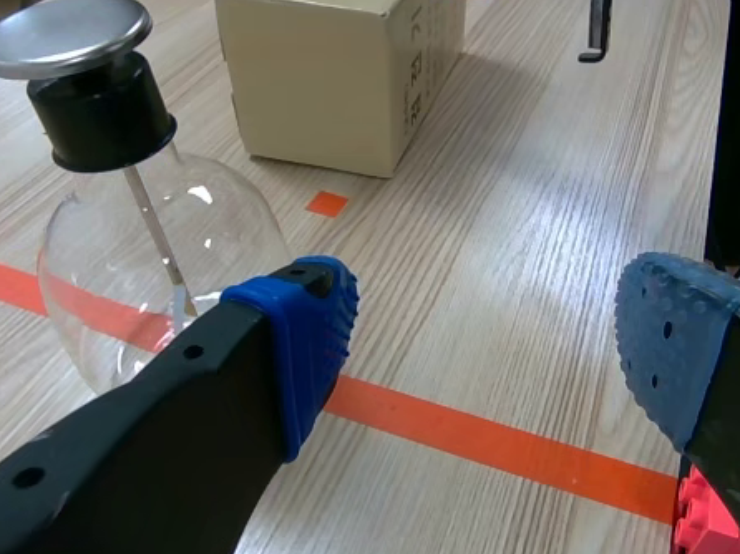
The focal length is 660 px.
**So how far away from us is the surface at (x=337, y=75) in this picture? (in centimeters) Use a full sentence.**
From the lens, the surface at (x=337, y=75) is about 35.4 cm away.

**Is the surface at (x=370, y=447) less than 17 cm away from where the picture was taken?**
No

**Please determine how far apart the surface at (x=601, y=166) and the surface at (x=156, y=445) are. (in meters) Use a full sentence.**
The actual distance between the surface at (x=601, y=166) and the surface at (x=156, y=445) is close to 0.354 m.

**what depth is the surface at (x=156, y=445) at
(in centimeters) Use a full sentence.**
From the viewpoint of this photo, the surface at (x=156, y=445) is 8.3 cm away.

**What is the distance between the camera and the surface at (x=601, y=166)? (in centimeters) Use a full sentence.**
The surface at (x=601, y=166) lies at roughly 38.3 cm from the camera.

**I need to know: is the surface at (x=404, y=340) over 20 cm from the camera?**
Yes

